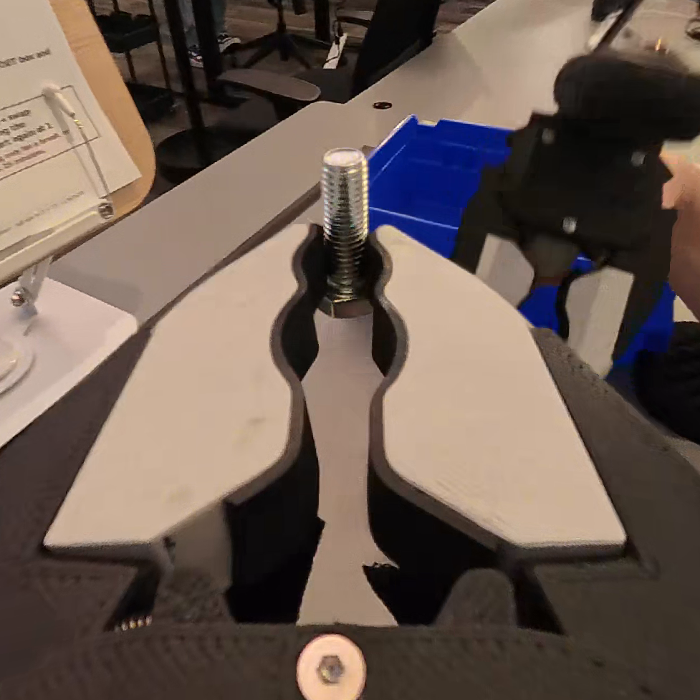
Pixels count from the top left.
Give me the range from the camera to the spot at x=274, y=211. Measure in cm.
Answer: 67.2 centimetres.
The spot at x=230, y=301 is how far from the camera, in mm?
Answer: 101 millimetres.
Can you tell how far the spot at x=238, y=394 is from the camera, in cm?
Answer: 8.5 centimetres.
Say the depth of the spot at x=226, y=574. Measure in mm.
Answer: 75 millimetres.
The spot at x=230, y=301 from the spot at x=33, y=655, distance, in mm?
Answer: 57 millimetres.
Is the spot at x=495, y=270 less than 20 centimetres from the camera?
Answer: Nope.
